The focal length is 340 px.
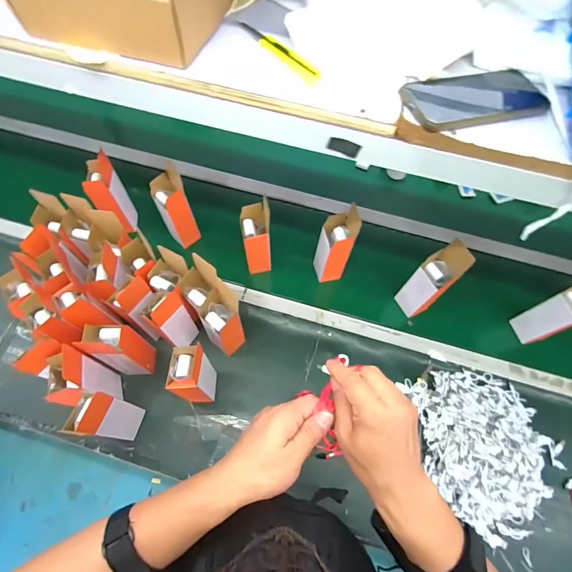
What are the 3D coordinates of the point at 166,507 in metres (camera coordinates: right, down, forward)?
(-0.112, 0.208, 0.316)

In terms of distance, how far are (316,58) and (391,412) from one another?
15.89 inches

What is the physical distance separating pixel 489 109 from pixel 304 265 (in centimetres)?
68.1

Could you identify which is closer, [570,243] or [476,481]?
[476,481]

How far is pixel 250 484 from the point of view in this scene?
1.039 ft

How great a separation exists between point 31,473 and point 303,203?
149.7 cm

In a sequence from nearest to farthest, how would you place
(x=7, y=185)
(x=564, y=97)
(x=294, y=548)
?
(x=294, y=548) → (x=564, y=97) → (x=7, y=185)

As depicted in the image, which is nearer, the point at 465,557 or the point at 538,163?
the point at 465,557

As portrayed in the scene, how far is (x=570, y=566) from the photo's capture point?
62.3 cm

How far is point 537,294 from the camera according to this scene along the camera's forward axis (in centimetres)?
84.7

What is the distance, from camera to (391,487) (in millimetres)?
314

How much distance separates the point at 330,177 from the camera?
3.752 ft

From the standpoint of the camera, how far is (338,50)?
15.78 inches

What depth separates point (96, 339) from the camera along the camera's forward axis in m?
0.624

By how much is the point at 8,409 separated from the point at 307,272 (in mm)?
794

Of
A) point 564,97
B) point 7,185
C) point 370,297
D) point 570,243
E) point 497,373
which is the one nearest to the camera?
point 564,97

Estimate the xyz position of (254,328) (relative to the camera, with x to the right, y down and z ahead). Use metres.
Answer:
(-0.077, 0.103, 0.821)

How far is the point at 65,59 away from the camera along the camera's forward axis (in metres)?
0.395

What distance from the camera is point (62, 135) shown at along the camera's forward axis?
1.193m

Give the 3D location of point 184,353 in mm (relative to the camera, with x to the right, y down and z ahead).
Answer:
(-190, 127, 632)

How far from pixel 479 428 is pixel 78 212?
936 millimetres

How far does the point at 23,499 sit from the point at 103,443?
1024mm

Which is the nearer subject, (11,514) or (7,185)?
(7,185)
